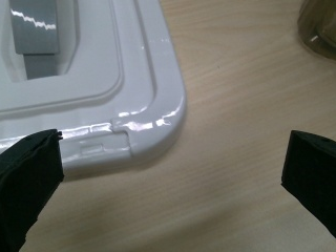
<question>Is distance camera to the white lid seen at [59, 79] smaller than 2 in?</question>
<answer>No</answer>
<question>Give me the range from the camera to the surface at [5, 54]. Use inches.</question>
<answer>5.5 in</answer>
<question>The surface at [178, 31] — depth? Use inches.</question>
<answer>6.9 in</answer>
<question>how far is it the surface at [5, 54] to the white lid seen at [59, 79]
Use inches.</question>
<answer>1.7 in</answer>
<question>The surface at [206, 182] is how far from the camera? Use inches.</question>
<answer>5.0 in</answer>
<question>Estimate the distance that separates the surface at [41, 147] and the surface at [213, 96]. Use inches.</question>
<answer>4.3 in</answer>
